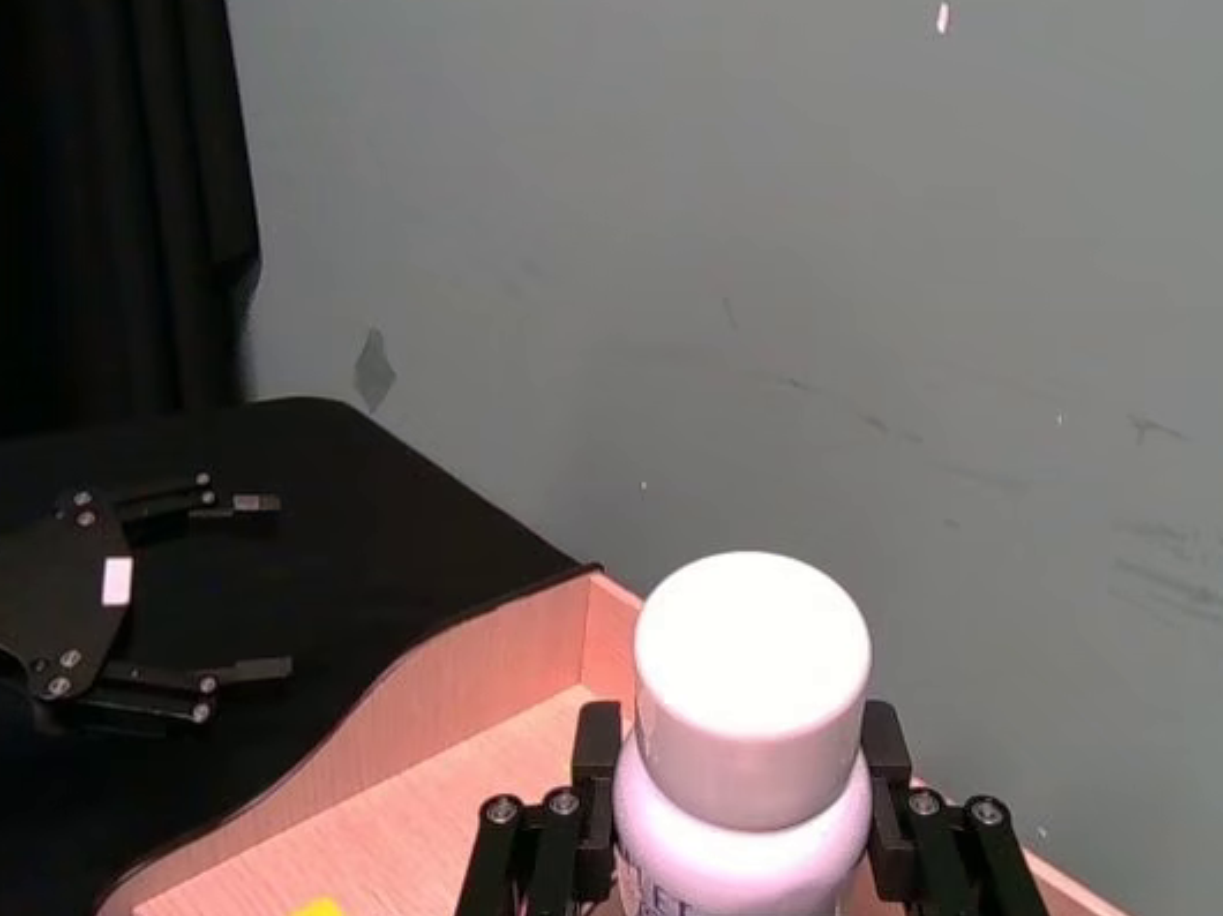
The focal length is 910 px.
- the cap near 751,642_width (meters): 0.031
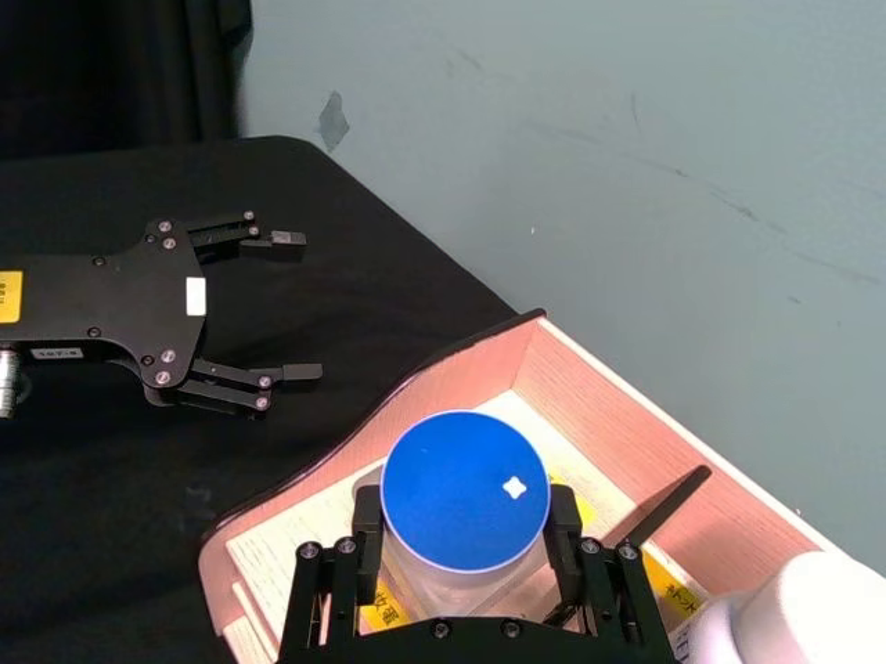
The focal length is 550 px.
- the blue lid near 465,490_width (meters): 0.045
